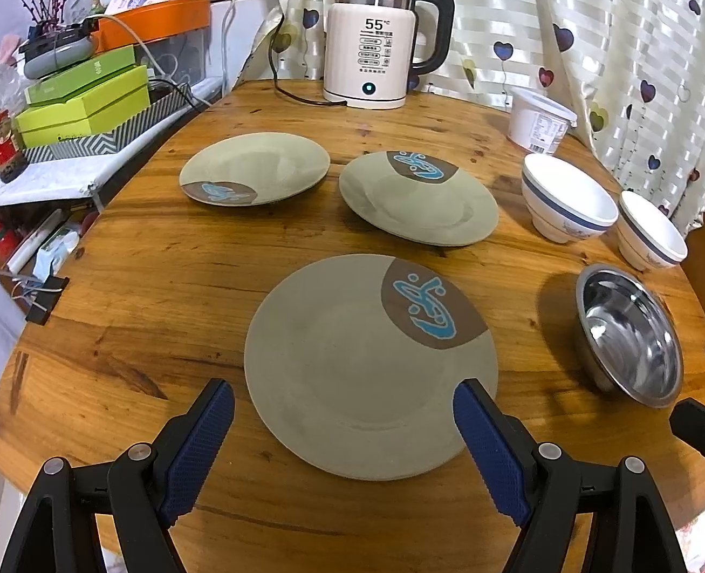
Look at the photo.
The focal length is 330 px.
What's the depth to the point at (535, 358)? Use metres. 0.205 metres
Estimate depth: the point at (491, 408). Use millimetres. 92 millimetres
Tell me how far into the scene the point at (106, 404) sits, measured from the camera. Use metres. 0.155 metres
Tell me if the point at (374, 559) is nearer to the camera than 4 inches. No
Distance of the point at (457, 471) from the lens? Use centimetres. 15.4 centimetres
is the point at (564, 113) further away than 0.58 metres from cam No
